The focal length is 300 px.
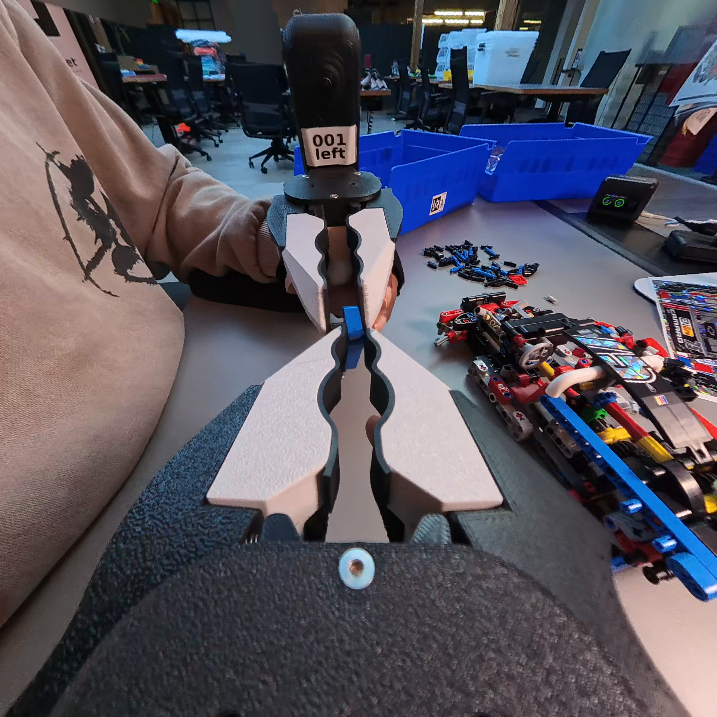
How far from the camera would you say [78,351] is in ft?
0.605

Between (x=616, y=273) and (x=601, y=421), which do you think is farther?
(x=616, y=273)

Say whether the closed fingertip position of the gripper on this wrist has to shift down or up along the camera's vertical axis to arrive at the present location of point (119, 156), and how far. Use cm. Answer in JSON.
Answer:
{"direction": "up", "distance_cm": 17.7}

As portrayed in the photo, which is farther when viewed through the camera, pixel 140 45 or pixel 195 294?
pixel 140 45

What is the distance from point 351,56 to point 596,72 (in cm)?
437.6

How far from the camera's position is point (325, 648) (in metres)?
0.041

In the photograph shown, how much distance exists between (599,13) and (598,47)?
39.9cm

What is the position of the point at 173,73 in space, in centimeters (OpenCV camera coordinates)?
(-225.0, -345.6, 365.1)

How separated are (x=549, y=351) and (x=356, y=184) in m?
0.182

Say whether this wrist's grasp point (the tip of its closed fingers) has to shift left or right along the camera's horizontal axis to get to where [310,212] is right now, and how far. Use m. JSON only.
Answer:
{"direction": "left", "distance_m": 0.034}

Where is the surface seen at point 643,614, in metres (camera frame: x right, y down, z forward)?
(0.138, 0.124, 0.146)

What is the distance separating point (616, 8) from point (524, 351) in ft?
21.231

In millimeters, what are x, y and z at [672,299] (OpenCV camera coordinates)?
(349, -66, 335)

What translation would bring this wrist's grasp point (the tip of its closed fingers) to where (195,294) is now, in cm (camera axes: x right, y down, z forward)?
(-19.0, -6.1, 19.7)

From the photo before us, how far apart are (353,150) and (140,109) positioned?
5.580 metres

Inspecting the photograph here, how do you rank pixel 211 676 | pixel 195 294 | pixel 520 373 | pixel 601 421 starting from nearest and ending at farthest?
pixel 211 676 < pixel 601 421 < pixel 520 373 < pixel 195 294

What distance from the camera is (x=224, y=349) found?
0.288 meters

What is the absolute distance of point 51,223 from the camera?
0.184 meters

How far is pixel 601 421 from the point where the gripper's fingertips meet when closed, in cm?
17.0

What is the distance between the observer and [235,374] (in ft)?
0.865

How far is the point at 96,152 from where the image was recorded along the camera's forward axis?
0.269m

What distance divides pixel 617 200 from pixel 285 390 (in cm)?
68.4

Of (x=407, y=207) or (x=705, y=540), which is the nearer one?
(x=705, y=540)

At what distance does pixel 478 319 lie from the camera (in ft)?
0.899

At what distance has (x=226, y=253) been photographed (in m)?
0.309

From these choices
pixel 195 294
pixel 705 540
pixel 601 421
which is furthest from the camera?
pixel 195 294

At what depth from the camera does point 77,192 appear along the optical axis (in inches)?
8.40
